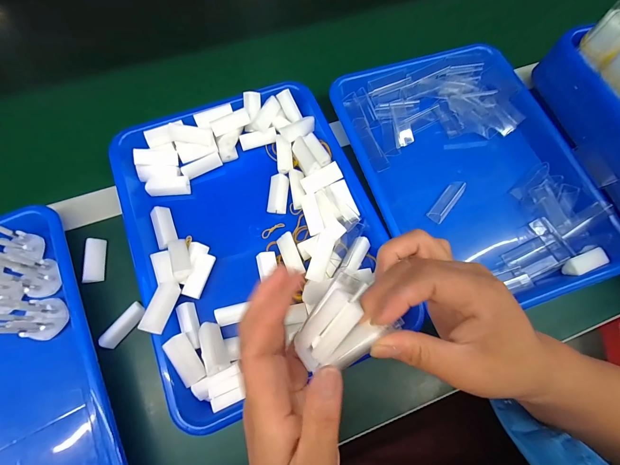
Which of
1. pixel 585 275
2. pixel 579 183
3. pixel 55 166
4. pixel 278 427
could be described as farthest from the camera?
pixel 55 166

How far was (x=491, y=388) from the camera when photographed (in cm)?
16.3

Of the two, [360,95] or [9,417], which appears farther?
[360,95]

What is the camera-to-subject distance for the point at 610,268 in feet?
1.03

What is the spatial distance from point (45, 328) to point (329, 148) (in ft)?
1.11

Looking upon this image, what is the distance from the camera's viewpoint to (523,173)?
37.0 centimetres

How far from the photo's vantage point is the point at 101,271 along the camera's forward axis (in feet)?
1.02

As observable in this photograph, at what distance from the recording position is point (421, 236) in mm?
197

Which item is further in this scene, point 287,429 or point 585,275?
point 585,275

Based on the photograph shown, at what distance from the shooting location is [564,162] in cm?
35.5

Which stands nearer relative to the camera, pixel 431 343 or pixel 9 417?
pixel 431 343

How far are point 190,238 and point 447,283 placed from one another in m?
0.26

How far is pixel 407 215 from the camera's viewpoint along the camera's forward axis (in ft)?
1.15

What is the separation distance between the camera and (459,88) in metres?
0.39

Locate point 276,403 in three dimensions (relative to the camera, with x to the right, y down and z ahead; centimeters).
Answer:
(-1.8, 9.3, 16.0)

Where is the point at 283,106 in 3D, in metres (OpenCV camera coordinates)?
(-0.033, -0.157, 0.366)

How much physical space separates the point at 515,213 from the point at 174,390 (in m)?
0.41

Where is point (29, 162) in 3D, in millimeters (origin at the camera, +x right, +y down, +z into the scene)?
(-1110, -277, 1159)

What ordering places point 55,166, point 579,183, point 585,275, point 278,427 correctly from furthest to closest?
point 55,166 > point 579,183 > point 585,275 > point 278,427

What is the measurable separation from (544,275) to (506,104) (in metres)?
0.23

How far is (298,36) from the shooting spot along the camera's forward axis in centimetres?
169.7

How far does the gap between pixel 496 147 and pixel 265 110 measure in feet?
1.00

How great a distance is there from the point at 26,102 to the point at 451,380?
67.89 inches
